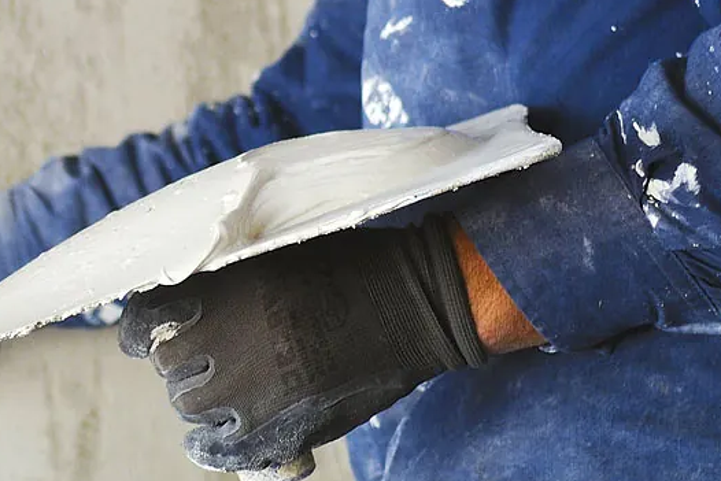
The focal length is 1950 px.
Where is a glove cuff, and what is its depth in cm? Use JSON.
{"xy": [451, 288], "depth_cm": 98.2}
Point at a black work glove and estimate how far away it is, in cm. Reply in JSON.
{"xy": [303, 341], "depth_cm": 97.6}
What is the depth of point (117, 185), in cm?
133.7
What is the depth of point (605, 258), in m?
0.944
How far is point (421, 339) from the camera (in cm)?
98.6
